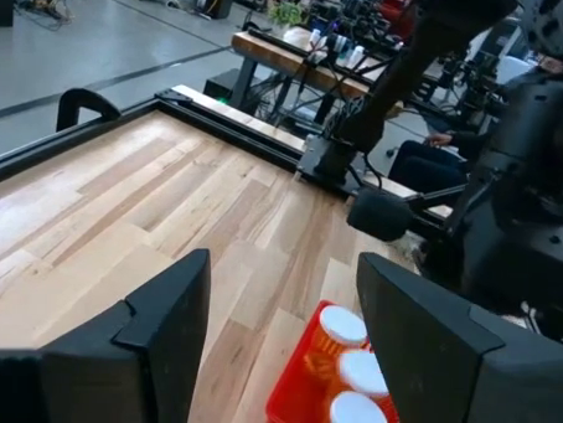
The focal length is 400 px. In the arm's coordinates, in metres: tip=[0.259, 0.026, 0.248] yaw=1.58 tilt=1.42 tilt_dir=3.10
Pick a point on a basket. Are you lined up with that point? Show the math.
Basket: pixel (290, 392)
Going straight down, the gripper lands: below the picture
Gap right in the picture: about 0.091 m
Gap up in the picture: about 0.122 m
Picture right, in the arm's axes = (cos(yaw), sin(yaw)) = (cos(1.58), sin(1.58)) = (-0.009, 1.000)
Picture up, in the arm's axes = (-sin(yaw), cos(yaw)) = (-1.000, -0.009)
Move = gap right * picture right + gap up * picture up = 0.091 * (-0.009, 1.000) + 0.122 * (-1.000, -0.009) = (-0.123, 0.090) m
Target = tip + move = (0.259, 0.026) + (-0.123, 0.090) = (0.136, 0.116) m
Distance to move = sqrt((-0.123)^2 + 0.090^2) = 0.152 m
Lined up (within 0.02 m)? 0.152 >= 0.02, so no
